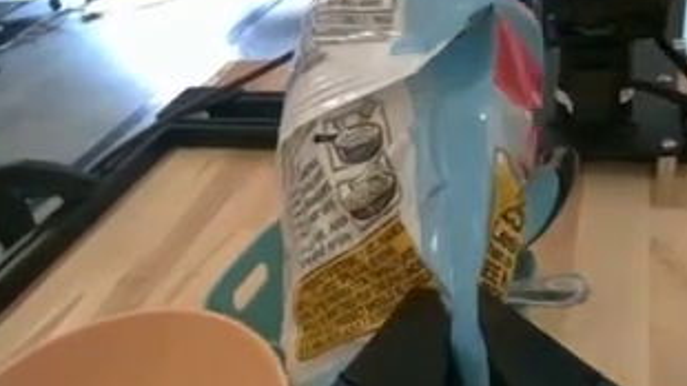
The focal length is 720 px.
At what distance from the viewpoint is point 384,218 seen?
10.6 centimetres

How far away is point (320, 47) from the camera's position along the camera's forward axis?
0.12 metres

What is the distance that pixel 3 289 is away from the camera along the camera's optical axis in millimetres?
495

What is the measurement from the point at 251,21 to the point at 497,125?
366.2 centimetres

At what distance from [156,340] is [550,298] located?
0.18 meters

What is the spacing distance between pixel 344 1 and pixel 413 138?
0.095 feet

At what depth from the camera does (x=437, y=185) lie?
10.4cm

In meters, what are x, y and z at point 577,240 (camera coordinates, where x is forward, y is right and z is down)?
(0.449, 0.149, 0.030)

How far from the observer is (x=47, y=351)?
0.33m

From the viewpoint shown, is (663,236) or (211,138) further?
(211,138)

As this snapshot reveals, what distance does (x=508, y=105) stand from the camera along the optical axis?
112mm

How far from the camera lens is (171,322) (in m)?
0.34

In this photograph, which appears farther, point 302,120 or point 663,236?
point 663,236

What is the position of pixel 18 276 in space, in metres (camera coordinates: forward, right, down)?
(0.508, -0.223, 0.058)

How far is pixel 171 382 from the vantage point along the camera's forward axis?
0.34m

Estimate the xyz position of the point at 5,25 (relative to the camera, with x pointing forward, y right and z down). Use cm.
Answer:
(398.8, -182.0, -90.5)

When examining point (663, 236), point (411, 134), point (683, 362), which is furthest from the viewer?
point (663, 236)

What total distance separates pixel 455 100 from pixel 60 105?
10.639ft

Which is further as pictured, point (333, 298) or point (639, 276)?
point (639, 276)

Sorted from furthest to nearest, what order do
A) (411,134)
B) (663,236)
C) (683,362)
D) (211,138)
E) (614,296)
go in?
(211,138), (663,236), (614,296), (683,362), (411,134)

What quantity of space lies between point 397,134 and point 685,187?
1.423 feet

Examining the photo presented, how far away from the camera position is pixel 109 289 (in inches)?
19.31

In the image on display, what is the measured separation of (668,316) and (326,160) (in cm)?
33.1
